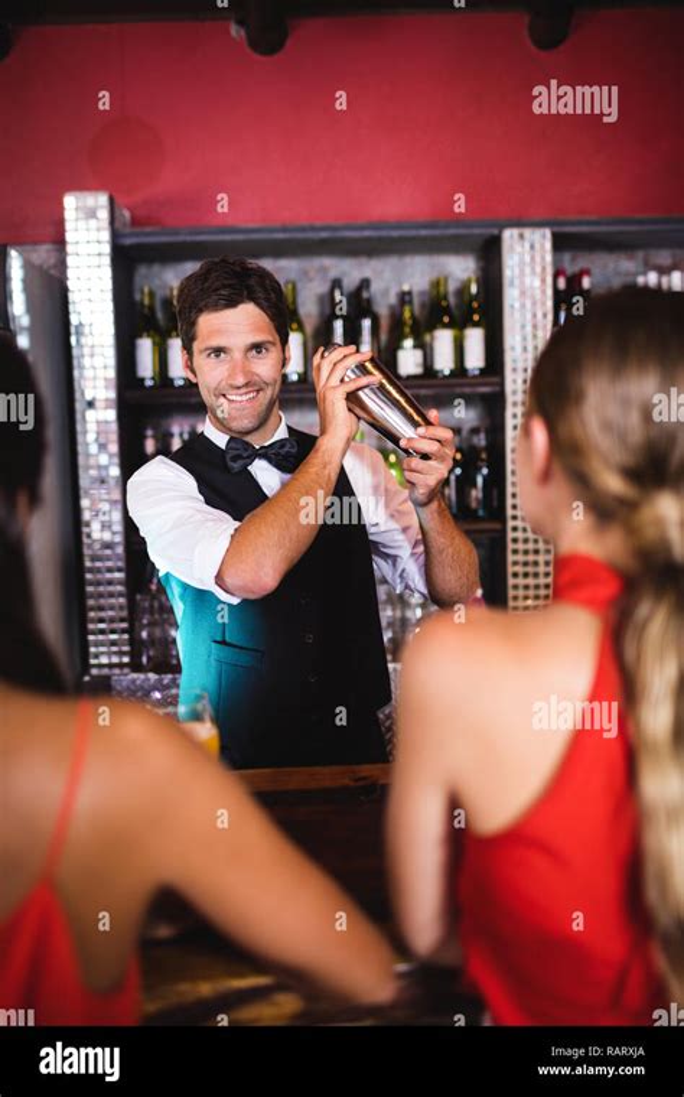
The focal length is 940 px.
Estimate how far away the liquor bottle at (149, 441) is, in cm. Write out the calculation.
Edge pixels: (148, 427), (148, 460)
Real span ≈ 11.9 cm
Span in the image = 460 - 427 = 33 px
Depth = focal length × real span / span in the image = 940 × 11.9 / 33 = 339.0 cm
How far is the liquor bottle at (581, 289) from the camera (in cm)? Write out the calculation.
Edge pixels: (580, 268), (580, 315)
Real span ≈ 16.7 cm
Span in the image = 315 - 268 = 47 px
Depth = focal length × real span / span in the image = 940 × 16.7 / 47 = 334.0 cm
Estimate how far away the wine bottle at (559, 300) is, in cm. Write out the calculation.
Edge pixels: (560, 266), (560, 325)
Real span ≈ 20.9 cm
Span in the image = 325 - 266 = 59 px
Depth = focal length × real span / span in the image = 940 × 20.9 / 59 = 333.0 cm
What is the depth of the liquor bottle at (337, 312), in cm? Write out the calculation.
Edge pixels: (338, 278), (338, 345)
Real span ≈ 24.4 cm
Span in the image = 345 - 278 = 67 px
Depth = focal length × real span / span in the image = 940 × 24.4 / 67 = 342.3 cm
